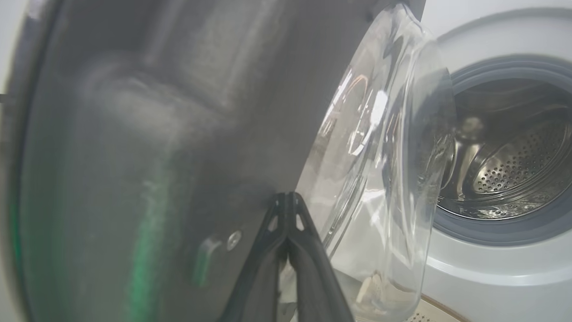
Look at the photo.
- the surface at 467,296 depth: 19 inches
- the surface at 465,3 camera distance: 14 inches
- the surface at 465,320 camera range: 19 inches
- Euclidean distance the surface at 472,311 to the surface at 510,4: 23 inches
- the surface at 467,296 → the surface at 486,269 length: 3 inches
